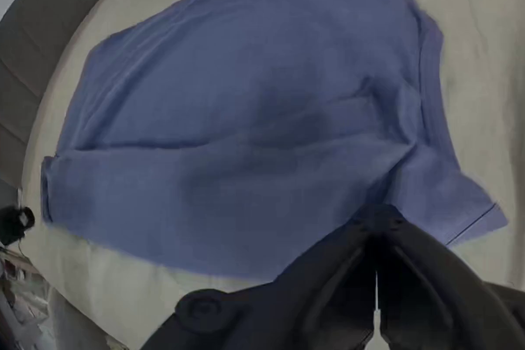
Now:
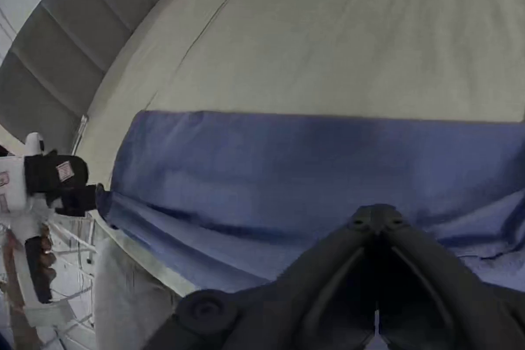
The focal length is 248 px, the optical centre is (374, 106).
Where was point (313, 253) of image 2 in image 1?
on the gripper
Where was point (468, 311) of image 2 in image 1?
on the gripper
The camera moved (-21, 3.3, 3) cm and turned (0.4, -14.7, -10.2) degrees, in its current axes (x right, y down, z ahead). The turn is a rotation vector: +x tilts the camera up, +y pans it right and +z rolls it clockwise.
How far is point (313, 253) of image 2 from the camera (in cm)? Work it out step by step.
Same point in image 1: it moves with the camera, so can't triangulate
Depth ≈ 6.8 cm
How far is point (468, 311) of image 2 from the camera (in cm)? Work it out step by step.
Same point in image 1: it moves with the camera, so can't triangulate
Depth ≈ 4.2 cm
